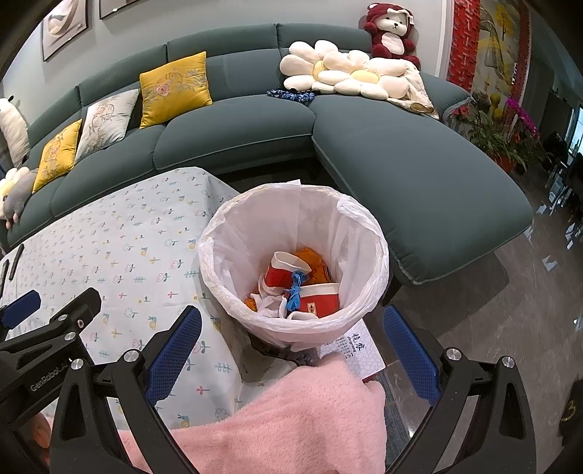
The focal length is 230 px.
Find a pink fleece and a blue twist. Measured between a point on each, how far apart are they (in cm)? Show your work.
Pink fleece: at (319, 420), depth ≈ 13.7 cm
Blue twist: at (298, 277), depth ≈ 41.4 cm
Offset in the image plane ≈ 7.9 cm
Depth offset = 41.4 − 13.7 = 27.7 cm
Distance = √(offset in the image plane² + depth offset²) = √(7.9² + 27.7²) = 28.8 cm
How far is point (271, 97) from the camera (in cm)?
96.0
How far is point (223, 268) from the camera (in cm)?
33.2
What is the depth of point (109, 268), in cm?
30.1
